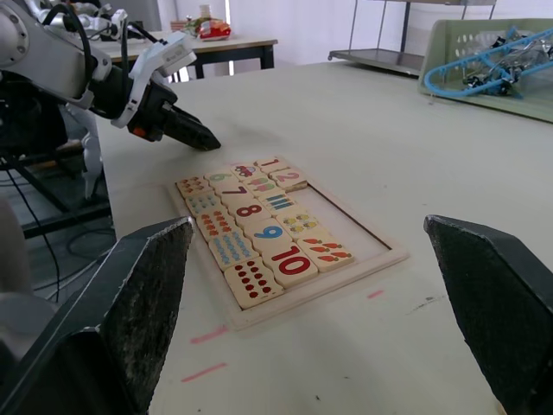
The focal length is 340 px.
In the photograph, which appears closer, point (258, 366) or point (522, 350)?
point (522, 350)

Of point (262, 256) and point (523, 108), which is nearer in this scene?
point (262, 256)

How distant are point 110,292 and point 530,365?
0.078 m

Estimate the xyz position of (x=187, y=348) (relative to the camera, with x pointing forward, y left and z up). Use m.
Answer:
(0.180, 0.047, -0.077)

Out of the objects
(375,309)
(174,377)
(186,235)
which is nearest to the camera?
(186,235)

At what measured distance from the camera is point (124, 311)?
6.2 cm

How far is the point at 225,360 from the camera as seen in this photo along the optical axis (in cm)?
17.4

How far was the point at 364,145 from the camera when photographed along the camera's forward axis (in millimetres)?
401

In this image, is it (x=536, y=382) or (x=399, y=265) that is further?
(x=399, y=265)

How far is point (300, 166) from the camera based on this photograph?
365 millimetres

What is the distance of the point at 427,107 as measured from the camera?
51.5cm

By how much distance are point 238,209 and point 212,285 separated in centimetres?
8.5

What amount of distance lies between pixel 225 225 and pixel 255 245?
0.036m

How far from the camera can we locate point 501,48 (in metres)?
0.544

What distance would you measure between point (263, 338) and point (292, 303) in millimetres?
29

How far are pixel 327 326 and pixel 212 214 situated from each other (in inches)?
5.43

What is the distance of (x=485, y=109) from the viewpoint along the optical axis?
1.624ft

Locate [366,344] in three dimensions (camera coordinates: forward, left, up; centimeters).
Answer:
(17.7, -4.8, -7.3)

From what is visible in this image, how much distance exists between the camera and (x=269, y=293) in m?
0.206

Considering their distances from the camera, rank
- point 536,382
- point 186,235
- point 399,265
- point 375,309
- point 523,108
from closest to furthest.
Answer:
point 536,382 → point 186,235 → point 375,309 → point 399,265 → point 523,108

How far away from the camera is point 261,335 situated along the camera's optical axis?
0.186m

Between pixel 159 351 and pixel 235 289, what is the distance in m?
0.138

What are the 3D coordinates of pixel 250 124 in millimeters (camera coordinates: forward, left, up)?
(489, 36, 115)
